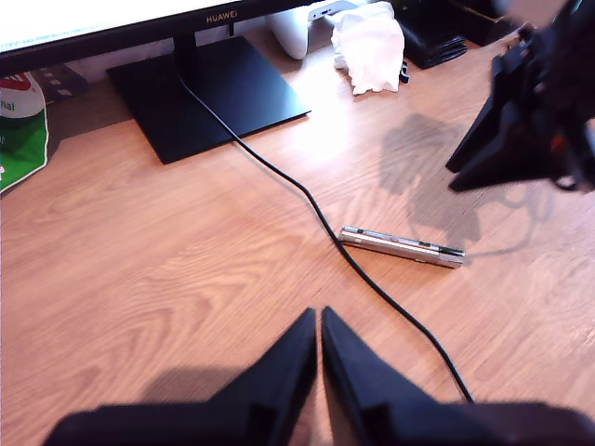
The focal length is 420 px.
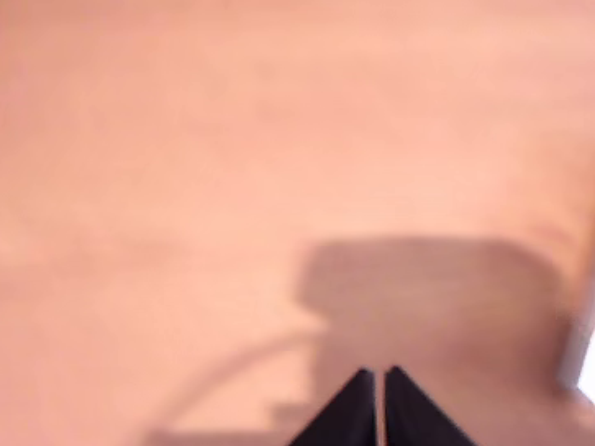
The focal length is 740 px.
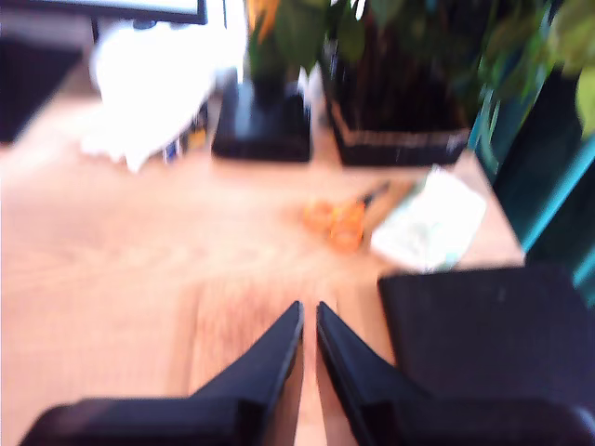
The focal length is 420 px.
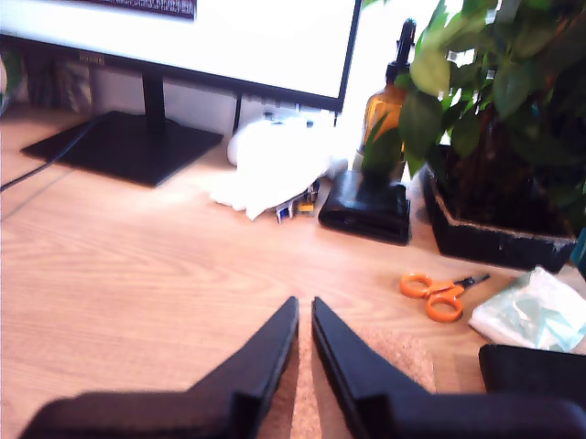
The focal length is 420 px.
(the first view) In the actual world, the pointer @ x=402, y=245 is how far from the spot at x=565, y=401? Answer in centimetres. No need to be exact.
Roughly 17 cm.
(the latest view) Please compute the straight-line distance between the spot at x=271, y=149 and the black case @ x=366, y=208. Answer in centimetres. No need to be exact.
I'd say 12 cm.
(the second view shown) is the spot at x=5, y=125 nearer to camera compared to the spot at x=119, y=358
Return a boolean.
False
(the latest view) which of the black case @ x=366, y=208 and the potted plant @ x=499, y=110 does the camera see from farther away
Looks like the black case.
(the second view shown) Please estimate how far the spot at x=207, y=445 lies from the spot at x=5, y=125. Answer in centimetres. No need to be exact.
That's roughly 17 cm.
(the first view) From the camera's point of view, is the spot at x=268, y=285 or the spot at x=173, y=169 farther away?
I think the spot at x=173, y=169.
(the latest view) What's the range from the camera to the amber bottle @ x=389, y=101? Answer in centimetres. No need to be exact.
Its depth is about 47 cm.
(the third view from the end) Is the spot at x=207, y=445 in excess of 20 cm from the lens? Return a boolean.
True
